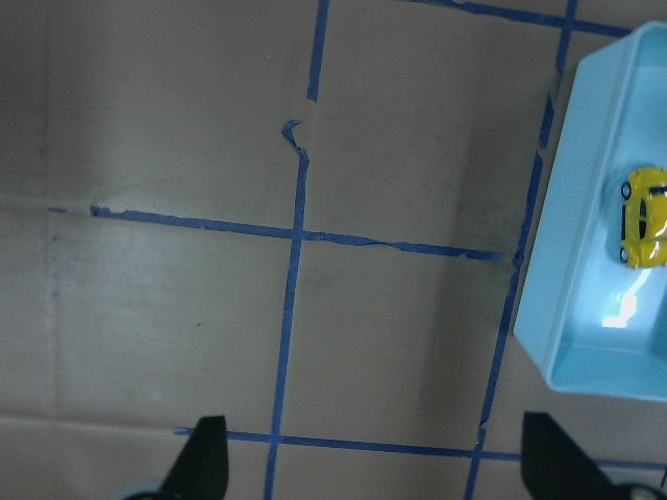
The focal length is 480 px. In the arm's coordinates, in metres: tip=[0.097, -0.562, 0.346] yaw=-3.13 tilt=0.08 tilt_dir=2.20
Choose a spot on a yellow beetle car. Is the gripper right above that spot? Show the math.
Yellow beetle car: at (644, 188)
Spot straight below the gripper: (332, 253)
Error right in the image ≈ 0.306 m
Error up in the image ≈ 0.064 m
Image right, in the arm's axes = (cos(yaw), sin(yaw)) = (cos(-3.13), sin(-3.13)) = (-1.000, -0.012)
Image up, in the arm's axes = (-sin(yaw), cos(yaw)) = (0.012, -1.000)
Move = error right × image right + error up × image up = 0.306 × (-1.000, -0.012) + 0.064 × (0.012, -1.000) = (-0.305, -0.068) m
Goal = tip + move = (0.097, -0.562) + (-0.305, -0.068) = (-0.208, -0.630) m
Length of the move = √((-0.305)² + (-0.068)²) = 0.312 m
Lined up (within 0.02 m)? 0.312 ≥ 0.02, so no
